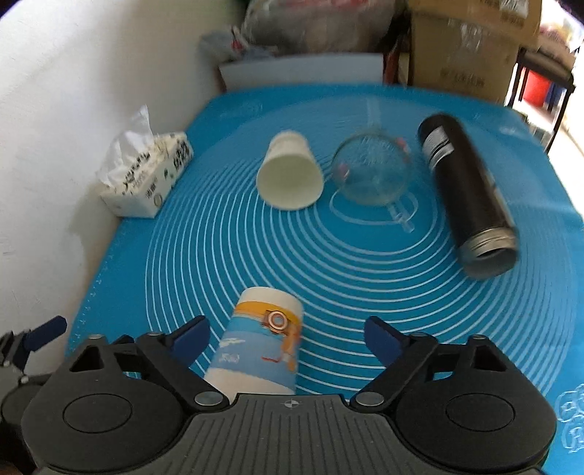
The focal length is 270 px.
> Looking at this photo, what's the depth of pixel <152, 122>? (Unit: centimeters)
From where the picture was taken, pixel <152, 122> is about 38.3 centimeters away.
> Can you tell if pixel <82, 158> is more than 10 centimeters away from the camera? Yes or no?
Yes.
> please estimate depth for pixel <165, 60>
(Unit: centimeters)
Pixel <165, 60> has a depth from the camera of 36.2 centimeters.
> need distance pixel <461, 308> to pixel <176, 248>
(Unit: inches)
As the crow flies, pixel <461, 308> to pixel <176, 248> is 12.0 inches.
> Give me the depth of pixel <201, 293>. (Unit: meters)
In camera coordinates, pixel <201, 293> has a depth of 0.259 meters.
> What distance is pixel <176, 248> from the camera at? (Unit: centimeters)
Pixel <176, 248> lies at roughly 29.6 centimeters from the camera.
